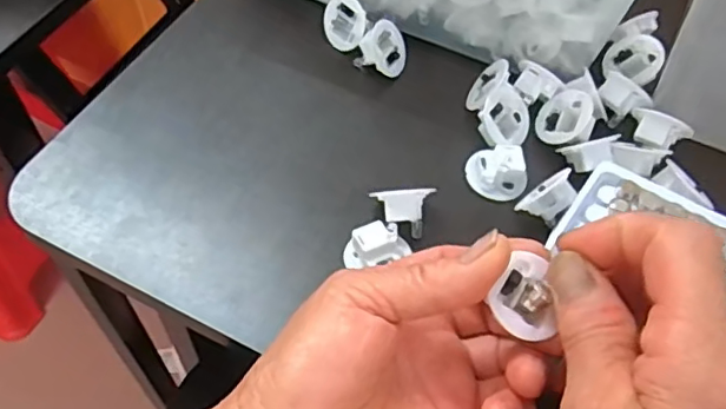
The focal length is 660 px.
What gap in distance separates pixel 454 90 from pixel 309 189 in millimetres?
112

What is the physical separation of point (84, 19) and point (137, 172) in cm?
67.7

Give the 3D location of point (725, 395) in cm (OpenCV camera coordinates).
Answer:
(9.8, 5.2, 18.2)

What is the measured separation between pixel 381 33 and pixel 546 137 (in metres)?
0.11

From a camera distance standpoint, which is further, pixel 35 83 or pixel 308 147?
pixel 35 83

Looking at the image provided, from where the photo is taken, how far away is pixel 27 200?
34.0 cm

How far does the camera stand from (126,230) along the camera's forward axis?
0.33 m

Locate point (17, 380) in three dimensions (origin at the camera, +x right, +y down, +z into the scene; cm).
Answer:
(-57.1, 29.0, 107.2)

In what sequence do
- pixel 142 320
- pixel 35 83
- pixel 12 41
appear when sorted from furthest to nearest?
pixel 142 320, pixel 35 83, pixel 12 41

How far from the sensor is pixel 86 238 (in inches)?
12.94

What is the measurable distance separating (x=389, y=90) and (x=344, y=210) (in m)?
0.09

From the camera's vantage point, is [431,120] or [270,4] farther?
[270,4]

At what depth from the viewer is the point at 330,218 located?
1.132ft

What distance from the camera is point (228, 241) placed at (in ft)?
1.09

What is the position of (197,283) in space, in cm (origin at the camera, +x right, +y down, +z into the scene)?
(-8.1, 3.8, 31.9)

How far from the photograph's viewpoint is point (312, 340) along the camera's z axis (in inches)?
9.15

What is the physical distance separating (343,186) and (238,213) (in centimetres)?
5.8

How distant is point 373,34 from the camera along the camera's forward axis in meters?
0.40

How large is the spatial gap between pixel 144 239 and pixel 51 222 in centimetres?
5.0

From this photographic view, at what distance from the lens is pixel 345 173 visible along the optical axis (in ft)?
1.19

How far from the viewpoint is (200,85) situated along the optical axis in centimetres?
39.3

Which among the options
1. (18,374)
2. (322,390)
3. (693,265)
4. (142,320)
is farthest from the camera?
(18,374)

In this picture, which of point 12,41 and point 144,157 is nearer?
point 144,157
